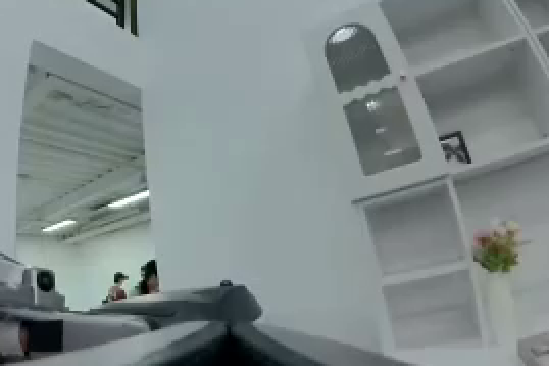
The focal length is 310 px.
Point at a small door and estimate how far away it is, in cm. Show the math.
Location: (374, 109)
Edge pixels: (331, 114), (415, 86)
Apparent size = sqrt((415 - 331)^2 + (114 - 86)^2) = 89 px
Physical size ≈ 27.8 cm
Depth = focal length * physical size / apparent size = 310 * 27.8 / 89 = 96.8 cm
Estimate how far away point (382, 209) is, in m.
1.07
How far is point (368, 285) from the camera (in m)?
1.07
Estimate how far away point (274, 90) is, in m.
1.42
